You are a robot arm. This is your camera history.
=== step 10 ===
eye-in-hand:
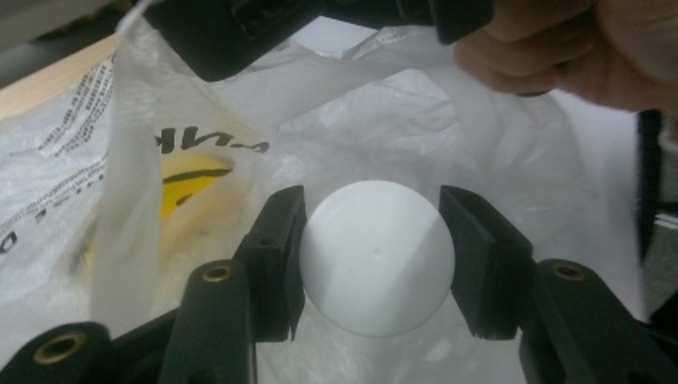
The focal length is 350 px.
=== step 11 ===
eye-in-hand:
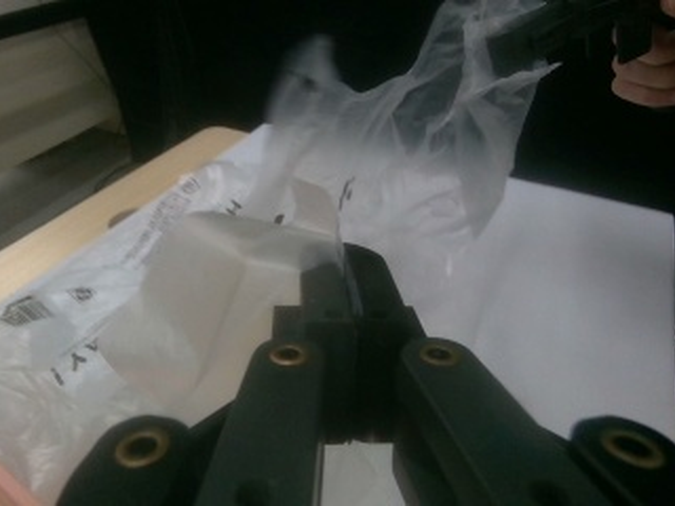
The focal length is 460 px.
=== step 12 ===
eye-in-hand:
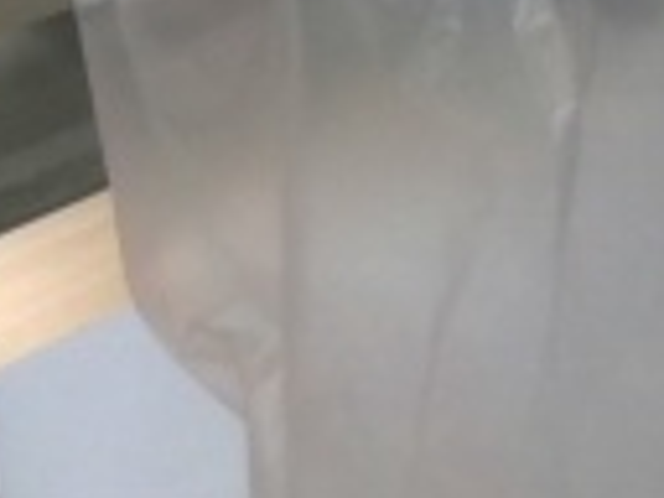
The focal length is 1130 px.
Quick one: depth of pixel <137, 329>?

39 centimeters

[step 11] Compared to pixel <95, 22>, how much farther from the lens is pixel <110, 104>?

46 centimeters

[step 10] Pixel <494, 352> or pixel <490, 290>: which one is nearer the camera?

Pixel <490, 290>

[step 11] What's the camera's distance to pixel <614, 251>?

46 centimeters

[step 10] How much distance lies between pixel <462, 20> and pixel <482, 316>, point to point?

8 centimeters

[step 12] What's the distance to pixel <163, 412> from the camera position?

35 centimeters

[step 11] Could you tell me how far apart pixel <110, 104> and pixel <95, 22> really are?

51 centimeters

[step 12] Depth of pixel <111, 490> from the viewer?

33 centimeters

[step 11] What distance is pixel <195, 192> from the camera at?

44 centimeters

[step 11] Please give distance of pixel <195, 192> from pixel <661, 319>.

42 centimeters

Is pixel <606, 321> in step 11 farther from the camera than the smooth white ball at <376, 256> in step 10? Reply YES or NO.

YES

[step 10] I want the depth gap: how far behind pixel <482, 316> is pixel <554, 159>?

23 centimeters

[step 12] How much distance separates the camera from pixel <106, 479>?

33 centimeters

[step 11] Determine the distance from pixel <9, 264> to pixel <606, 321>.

56 centimeters

